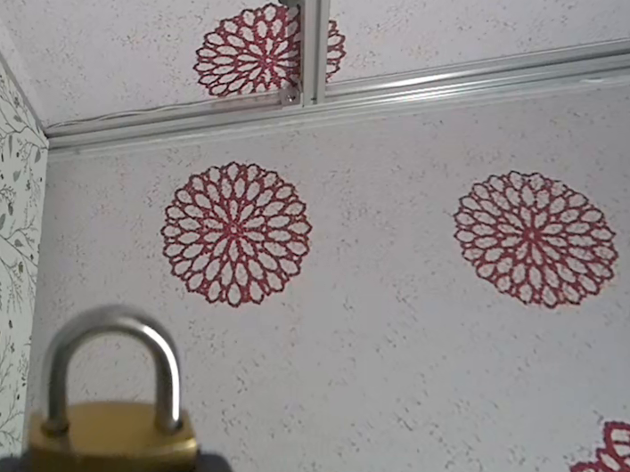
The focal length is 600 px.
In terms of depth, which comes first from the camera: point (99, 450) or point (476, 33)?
point (99, 450)
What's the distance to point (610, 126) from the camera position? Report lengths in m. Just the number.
0.909
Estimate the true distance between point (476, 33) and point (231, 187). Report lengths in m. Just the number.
0.371
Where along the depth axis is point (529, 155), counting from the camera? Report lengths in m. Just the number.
0.897
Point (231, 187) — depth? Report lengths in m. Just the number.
0.884
